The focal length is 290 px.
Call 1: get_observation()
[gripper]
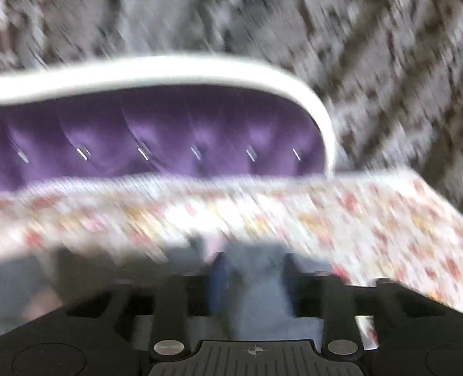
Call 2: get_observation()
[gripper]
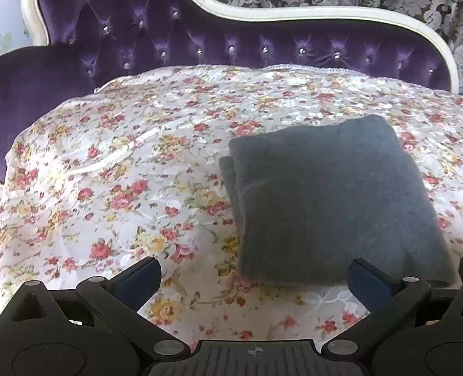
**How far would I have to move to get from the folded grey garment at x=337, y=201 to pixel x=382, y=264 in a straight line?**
Around 6.8 cm.

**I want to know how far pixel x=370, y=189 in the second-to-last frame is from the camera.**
Around 55.2 cm.

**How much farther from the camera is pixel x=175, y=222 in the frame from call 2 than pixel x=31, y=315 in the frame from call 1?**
9.1 cm.

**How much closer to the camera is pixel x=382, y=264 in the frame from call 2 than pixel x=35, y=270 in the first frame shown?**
5.7 cm.

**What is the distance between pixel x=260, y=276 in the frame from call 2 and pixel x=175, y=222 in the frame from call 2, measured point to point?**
Around 12.4 cm.

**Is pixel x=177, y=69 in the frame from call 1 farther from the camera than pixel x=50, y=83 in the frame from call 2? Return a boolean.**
False

